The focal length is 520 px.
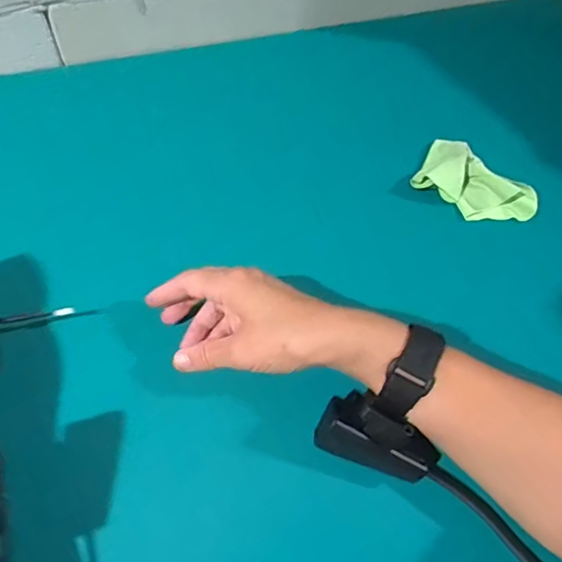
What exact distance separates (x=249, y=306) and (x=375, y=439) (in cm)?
11.4

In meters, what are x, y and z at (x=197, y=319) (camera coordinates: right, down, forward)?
(-0.064, 0.031, 0.395)

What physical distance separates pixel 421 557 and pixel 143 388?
0.22m

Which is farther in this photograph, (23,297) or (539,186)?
(539,186)

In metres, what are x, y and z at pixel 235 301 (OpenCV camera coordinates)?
(-0.029, 0.014, 0.335)

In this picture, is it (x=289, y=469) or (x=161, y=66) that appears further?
(x=161, y=66)

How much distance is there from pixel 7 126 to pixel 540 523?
579 mm

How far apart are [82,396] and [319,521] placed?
18.8 centimetres

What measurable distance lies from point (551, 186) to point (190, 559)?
42.1 centimetres

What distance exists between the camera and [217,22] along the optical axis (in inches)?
22.97

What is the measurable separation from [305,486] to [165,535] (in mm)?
98

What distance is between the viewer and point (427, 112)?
52.8 centimetres

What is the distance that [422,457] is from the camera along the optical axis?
32.4 cm

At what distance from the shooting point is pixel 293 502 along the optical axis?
1.129 ft

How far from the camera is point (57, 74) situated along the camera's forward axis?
567mm

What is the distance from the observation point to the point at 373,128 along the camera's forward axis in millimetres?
551

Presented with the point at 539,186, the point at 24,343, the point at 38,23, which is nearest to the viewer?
the point at 24,343

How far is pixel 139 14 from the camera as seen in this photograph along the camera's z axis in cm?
55.2

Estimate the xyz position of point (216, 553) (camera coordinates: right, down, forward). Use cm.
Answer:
(-4.2, 17.9, 33.0)

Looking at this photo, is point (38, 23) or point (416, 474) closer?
point (416, 474)

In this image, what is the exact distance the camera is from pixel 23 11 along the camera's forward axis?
0.52 m

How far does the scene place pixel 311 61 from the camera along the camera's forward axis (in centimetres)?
60.1

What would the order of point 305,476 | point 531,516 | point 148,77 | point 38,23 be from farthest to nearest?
1. point 148,77
2. point 38,23
3. point 305,476
4. point 531,516
